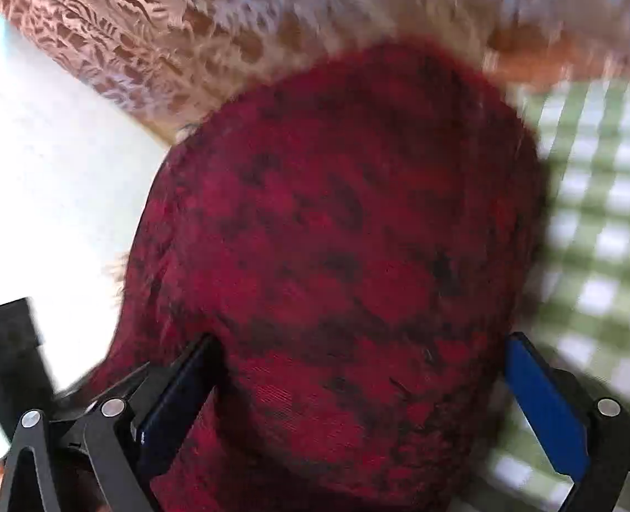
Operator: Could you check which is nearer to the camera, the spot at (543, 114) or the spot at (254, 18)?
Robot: The spot at (543, 114)
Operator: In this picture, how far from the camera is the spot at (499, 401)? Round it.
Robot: 12 cm
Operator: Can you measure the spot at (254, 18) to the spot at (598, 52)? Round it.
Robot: 31 cm
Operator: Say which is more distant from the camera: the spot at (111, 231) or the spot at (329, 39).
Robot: The spot at (111, 231)
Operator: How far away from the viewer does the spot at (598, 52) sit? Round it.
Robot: 16 cm
